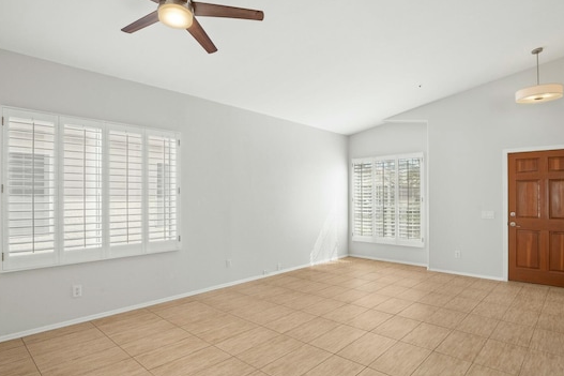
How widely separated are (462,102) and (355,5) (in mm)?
3708

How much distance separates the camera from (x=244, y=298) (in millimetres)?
4532

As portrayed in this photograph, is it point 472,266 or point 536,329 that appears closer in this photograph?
point 536,329

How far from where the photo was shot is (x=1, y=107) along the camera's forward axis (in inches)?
124

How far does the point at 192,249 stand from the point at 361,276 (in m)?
3.00

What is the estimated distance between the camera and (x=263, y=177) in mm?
5746

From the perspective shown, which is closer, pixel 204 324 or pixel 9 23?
pixel 9 23

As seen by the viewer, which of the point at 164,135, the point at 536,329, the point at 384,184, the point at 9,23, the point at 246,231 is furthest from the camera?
the point at 384,184

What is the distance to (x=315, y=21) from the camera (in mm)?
3361

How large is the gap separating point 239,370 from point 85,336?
1.77m

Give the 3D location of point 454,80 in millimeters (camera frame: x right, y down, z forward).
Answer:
(2805, -1738, 5385)

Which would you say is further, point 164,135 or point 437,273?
point 437,273

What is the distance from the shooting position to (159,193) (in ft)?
14.1

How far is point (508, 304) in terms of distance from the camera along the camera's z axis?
4.25 m

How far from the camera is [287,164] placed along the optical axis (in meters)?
6.21

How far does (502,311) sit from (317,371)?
9.23 ft

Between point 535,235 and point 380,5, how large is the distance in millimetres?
4431

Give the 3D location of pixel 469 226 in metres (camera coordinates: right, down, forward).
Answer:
(3.31, 0.69, 5.76)

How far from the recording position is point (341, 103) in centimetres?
569

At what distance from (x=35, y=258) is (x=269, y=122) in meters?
3.99

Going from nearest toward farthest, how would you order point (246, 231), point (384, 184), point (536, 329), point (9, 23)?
point (9, 23), point (536, 329), point (246, 231), point (384, 184)

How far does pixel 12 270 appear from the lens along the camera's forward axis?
10.3 feet

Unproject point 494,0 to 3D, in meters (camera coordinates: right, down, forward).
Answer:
(2.20, -1.93, 3.46)
